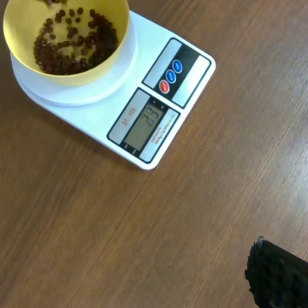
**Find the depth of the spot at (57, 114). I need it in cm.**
29.7 centimeters.

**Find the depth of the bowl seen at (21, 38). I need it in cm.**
26.8 centimeters.

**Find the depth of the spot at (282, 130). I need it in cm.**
33.2 centimeters.

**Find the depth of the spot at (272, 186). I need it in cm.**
31.8 centimeters.

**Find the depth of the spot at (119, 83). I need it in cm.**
29.9 centimeters.

